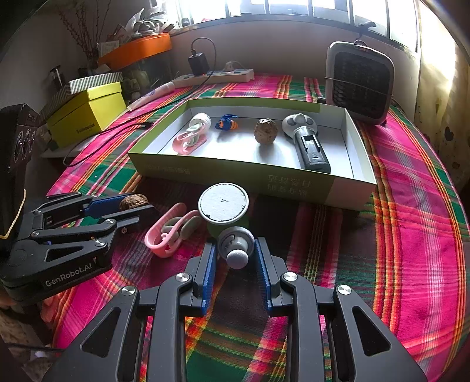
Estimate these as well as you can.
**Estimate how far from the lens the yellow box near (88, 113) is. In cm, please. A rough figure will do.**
31 centimeters.

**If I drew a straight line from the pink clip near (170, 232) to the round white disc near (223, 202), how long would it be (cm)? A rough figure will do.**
5 centimeters.

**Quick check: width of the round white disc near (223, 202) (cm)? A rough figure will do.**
3 centimeters.

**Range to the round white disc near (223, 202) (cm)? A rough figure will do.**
12 centimeters.

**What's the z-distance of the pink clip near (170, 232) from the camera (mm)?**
126 millimeters.

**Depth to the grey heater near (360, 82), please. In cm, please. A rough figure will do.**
18 centimeters.

